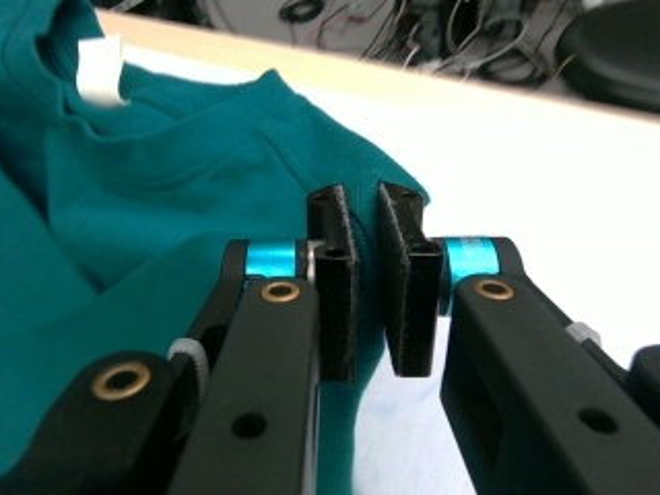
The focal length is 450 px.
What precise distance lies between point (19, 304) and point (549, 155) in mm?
308

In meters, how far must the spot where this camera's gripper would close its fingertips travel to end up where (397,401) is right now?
0.120

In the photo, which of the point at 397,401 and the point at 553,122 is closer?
the point at 397,401

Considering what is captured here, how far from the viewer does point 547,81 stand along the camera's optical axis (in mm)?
1363

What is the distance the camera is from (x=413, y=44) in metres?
1.491

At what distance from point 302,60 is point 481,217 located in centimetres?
26.1

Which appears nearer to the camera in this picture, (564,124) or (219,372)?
(219,372)

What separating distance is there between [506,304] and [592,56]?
2.489 feet

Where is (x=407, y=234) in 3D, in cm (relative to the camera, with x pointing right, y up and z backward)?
(1.6, 0.3, -9.4)

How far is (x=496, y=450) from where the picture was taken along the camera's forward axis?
0.067 m

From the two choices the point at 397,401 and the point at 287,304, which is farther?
the point at 397,401

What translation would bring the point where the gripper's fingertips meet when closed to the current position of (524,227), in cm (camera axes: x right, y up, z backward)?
(10.5, 1.8, -14.6)

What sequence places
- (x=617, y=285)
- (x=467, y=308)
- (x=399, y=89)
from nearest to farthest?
1. (x=467, y=308)
2. (x=617, y=285)
3. (x=399, y=89)

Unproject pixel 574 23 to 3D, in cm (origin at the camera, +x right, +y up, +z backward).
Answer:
(39.8, 36.5, -72.9)

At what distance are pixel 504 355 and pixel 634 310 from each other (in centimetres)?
20.4

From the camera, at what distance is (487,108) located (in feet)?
1.166

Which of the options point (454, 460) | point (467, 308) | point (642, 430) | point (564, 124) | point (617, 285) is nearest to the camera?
point (642, 430)

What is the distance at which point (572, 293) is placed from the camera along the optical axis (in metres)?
0.230

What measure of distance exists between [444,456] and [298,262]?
145mm

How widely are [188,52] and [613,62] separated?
59.7cm

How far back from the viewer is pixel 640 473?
0.148ft

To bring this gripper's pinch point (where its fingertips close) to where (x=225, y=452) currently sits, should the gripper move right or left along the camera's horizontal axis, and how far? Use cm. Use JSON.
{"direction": "left", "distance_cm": 1.9}

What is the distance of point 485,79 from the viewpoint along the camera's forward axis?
1.408 metres

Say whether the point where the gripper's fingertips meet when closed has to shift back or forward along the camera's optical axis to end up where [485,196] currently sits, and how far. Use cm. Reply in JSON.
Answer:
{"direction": "forward", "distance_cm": 16.3}

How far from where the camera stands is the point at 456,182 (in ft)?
0.940

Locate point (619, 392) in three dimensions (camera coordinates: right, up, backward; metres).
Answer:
(0.036, -0.018, -0.055)

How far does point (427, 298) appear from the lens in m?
0.088
